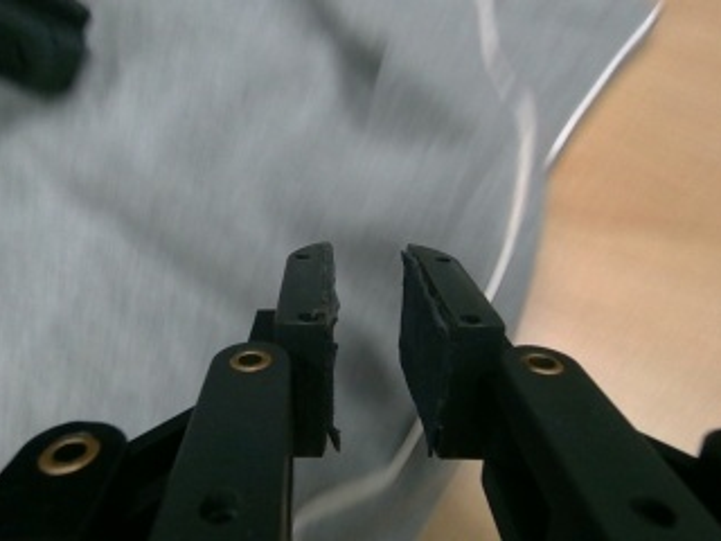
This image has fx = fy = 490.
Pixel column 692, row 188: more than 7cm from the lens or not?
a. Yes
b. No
a
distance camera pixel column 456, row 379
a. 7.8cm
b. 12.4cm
a
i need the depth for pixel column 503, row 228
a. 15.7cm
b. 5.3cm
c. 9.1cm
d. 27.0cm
a
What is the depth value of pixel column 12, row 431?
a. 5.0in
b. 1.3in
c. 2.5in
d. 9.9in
a
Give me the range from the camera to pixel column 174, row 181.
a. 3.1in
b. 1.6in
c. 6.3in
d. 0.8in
c
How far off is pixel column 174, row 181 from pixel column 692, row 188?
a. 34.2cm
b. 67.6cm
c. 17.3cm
c
